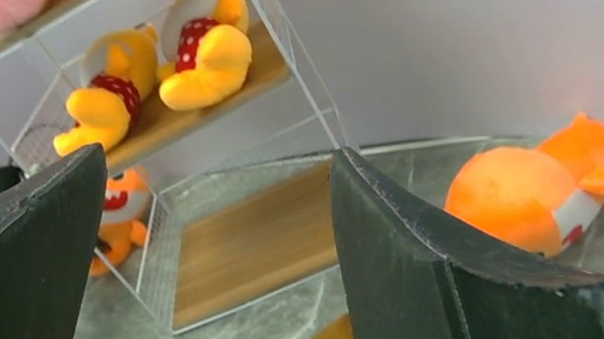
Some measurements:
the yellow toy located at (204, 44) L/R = Left
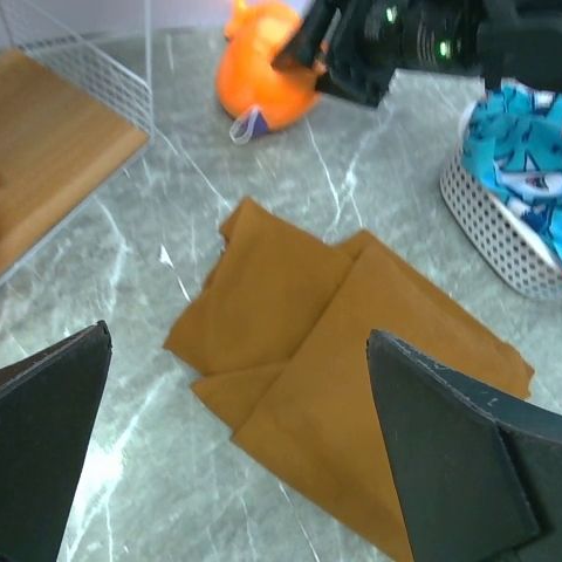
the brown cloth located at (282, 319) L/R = Right
